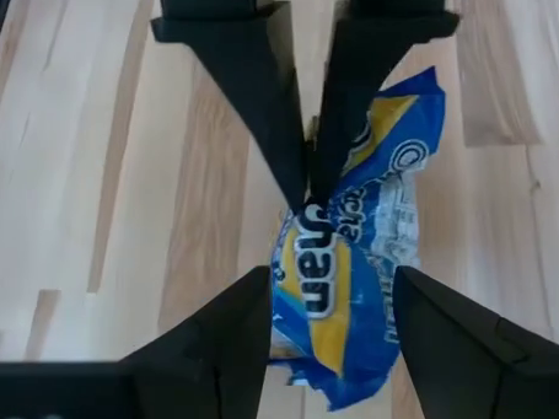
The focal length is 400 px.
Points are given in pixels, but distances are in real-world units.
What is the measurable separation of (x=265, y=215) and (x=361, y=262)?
12.3 centimetres

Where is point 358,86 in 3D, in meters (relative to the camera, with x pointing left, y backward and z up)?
(-0.023, -0.115, 0.035)

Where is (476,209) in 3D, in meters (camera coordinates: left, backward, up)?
(-0.108, -0.215, 0.000)

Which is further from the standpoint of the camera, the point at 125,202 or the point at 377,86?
the point at 125,202

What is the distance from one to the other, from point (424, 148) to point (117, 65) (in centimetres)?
25.2

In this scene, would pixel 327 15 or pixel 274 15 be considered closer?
pixel 274 15

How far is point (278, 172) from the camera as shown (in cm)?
13.4

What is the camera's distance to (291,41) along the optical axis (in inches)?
5.19

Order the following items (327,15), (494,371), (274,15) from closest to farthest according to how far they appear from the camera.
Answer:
(494,371)
(274,15)
(327,15)

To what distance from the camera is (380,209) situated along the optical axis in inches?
6.24

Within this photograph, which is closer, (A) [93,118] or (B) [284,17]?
(B) [284,17]

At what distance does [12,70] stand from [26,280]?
180 mm

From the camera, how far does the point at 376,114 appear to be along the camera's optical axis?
0.159m

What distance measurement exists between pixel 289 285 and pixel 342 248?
2.3 centimetres

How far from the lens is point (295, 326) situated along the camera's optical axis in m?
0.137

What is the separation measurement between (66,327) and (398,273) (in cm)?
22.9

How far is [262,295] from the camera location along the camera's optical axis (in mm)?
88

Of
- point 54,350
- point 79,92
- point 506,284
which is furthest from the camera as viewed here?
point 79,92

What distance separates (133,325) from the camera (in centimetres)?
24.1

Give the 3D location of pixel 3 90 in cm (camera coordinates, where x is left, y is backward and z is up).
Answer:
(22.2, -33.0, 9.6)

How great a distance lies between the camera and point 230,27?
10.0 cm

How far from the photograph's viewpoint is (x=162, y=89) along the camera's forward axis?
29.3 centimetres

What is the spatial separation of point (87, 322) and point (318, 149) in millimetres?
199
